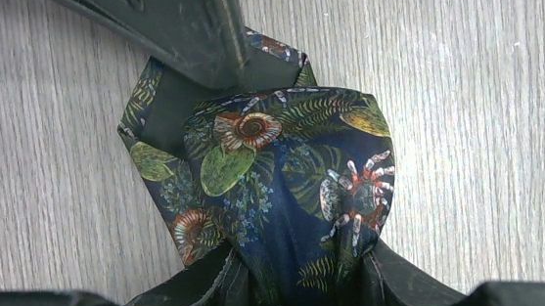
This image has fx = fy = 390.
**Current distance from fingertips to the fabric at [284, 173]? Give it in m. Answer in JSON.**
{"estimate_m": 0.044}

